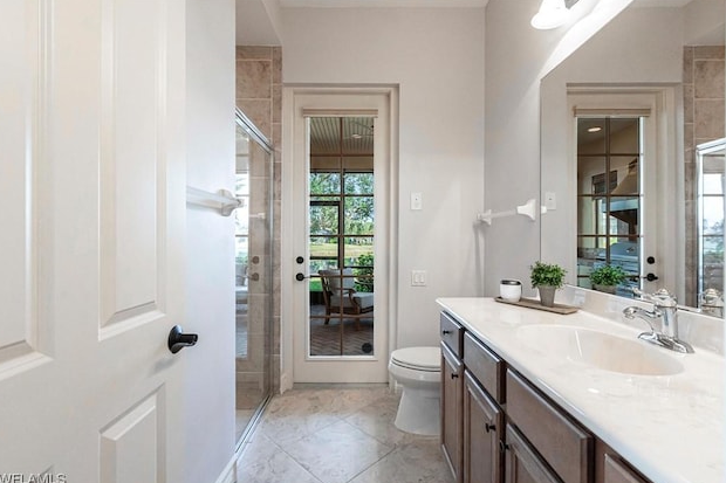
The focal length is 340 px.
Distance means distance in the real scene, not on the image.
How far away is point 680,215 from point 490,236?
1.47 meters

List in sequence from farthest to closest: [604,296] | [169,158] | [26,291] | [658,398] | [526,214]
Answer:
1. [526,214]
2. [604,296]
3. [169,158]
4. [658,398]
5. [26,291]

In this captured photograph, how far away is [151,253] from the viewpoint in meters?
0.78

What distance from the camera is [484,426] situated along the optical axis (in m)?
1.18

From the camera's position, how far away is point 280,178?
2653 mm

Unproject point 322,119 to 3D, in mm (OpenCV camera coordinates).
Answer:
(-330, -995, 2809)

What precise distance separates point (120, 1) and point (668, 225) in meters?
1.62

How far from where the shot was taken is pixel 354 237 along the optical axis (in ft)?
9.27

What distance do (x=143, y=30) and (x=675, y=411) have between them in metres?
1.33

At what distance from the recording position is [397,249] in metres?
2.70

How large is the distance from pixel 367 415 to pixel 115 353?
1967 millimetres

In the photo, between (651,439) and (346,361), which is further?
(346,361)

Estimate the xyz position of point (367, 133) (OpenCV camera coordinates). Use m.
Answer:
(0.03, -0.88, 2.82)

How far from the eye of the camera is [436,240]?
2.67m

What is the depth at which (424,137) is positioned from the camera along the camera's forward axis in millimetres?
2665

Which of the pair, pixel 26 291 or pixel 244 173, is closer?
pixel 26 291

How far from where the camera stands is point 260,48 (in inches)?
103

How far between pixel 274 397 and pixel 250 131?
6.29 ft

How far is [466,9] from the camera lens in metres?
2.63

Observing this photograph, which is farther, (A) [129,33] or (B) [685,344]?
(B) [685,344]

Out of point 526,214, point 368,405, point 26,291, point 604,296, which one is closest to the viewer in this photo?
point 26,291

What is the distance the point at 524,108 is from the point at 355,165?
1287 millimetres

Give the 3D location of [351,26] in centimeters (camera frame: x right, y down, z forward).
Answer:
(-8, -165, 263)
